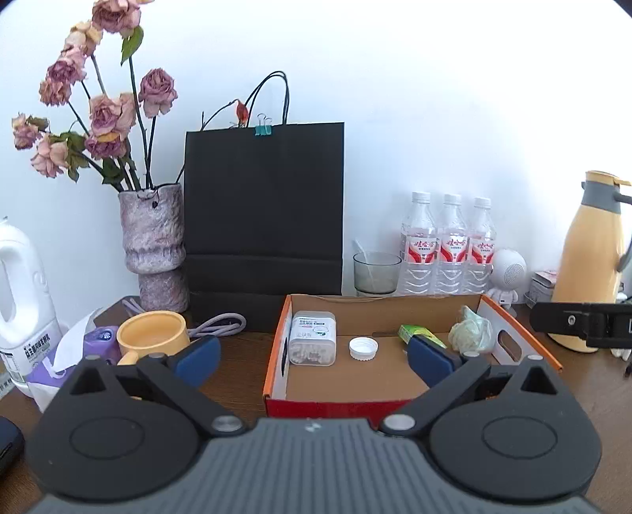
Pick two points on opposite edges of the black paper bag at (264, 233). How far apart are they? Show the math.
Actual size ≈ 31.0 cm
Edge pixels: (264, 135), (264, 331)
Size in pixels = 331 - 135 = 196 px
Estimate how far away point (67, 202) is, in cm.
55.1
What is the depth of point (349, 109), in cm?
47.7
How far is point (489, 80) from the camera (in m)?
0.431
